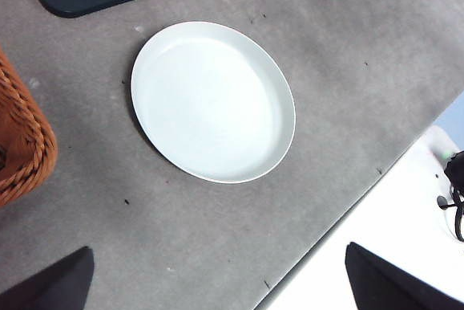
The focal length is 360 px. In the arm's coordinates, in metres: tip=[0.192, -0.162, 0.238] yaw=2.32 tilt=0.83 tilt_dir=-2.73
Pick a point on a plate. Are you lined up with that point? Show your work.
Plate: pixel (212, 100)
Going straight down, the gripper lands at: (136, 299)
Offset right in the image ≈ 0.062 m
Offset up in the image ≈ 0.205 m
Image right, in the arm's axes = (cos(yaw), sin(yaw)) = (cos(2.32), sin(2.32)) = (-0.681, 0.732)
Image up, in the arm's axes = (-sin(yaw), cos(yaw)) = (-0.732, -0.681)
Move = offset right × image right + offset up × image up = 0.062 × (-0.681, 0.732) + 0.205 × (-0.732, -0.681) = (-0.192, -0.094) m
Target = tip + move = (0.192, -0.162) + (-0.192, -0.094) = (0.000, -0.256) m
Distance to move = √((-0.192)² + (-0.094)²) = 0.214 m
Lined up (within 0.02 m)? 0.214 ≥ 0.02, so no
